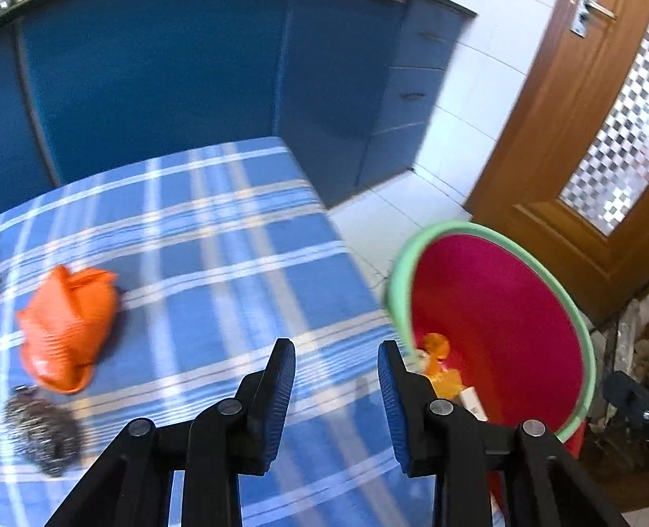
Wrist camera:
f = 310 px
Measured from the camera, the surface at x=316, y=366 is 178 mm away.
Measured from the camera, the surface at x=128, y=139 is 416 mm away.
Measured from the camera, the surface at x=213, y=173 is 282 mm away.
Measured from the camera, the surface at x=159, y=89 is 397 mm away.
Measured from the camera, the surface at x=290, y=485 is 132 mm away.
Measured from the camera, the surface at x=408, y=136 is 1098 mm away.
